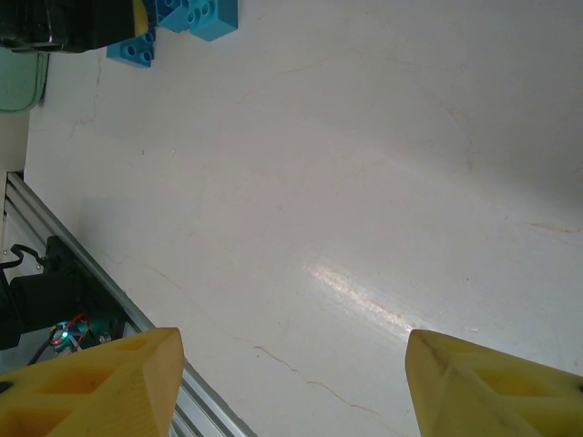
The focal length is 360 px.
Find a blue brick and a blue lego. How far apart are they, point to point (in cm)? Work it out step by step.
Blue brick: at (213, 18), depth ≈ 24.6 cm
Blue lego: at (168, 20), depth ≈ 27.2 cm
Gap across the image ≈ 4.2 cm
Depth gap = 27.2 - 24.6 = 2.6 cm
Total distance = √(gap across the image² + depth gap²) = √(4.2² + 2.6²) = 4.9 cm
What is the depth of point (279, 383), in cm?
24.9
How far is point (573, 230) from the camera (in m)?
0.146
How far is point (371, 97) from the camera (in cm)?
19.7
